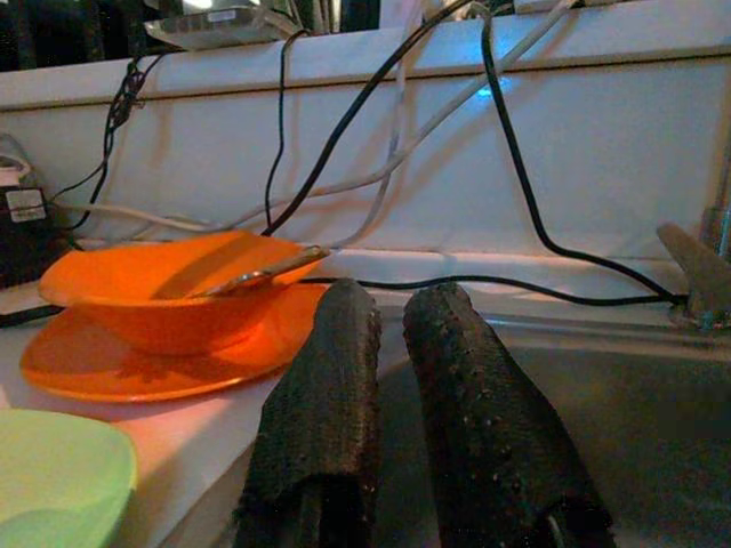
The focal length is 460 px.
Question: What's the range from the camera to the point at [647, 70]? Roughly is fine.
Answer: 345 mm

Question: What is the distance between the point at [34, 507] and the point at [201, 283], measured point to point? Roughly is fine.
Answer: 222 mm

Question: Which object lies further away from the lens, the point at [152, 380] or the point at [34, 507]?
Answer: the point at [152, 380]

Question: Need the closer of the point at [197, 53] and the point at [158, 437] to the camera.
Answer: the point at [158, 437]

